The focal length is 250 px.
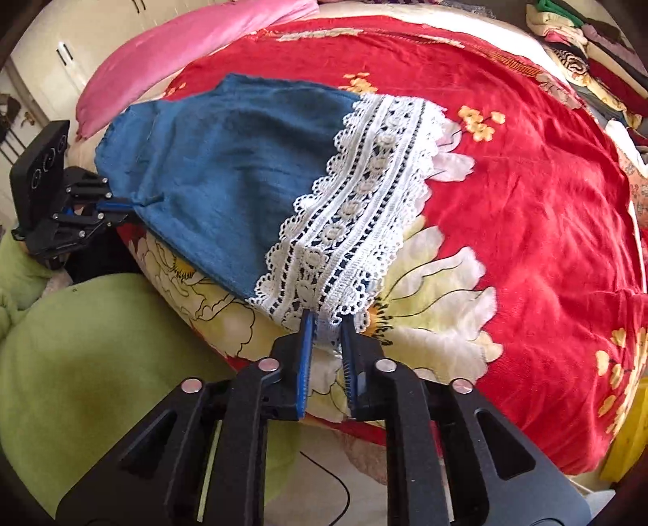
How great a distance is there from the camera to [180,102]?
0.268 meters

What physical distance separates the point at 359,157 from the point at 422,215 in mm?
61

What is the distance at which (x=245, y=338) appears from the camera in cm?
14.7

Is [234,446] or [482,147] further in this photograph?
[482,147]

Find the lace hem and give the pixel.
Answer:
(365, 194)

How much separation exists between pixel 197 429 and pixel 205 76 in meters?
0.549

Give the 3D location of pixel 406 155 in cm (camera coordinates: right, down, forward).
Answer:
(5.8, -7.3, 16.0)

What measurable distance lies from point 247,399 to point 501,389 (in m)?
0.127

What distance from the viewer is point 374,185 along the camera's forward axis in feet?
0.505

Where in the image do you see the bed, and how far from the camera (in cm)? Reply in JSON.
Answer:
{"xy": [527, 170], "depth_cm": 14.4}

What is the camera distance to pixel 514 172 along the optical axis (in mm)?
147

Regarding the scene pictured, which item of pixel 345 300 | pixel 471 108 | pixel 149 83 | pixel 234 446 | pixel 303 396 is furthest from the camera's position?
pixel 149 83

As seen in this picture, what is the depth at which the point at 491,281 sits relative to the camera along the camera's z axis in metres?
0.123

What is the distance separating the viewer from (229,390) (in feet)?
0.228

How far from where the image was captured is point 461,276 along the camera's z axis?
12.9 cm

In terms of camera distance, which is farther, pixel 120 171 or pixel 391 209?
pixel 120 171

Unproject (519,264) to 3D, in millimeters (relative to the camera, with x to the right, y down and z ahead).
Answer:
(125, 4, 123)

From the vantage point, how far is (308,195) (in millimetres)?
162

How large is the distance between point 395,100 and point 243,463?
23.9 cm
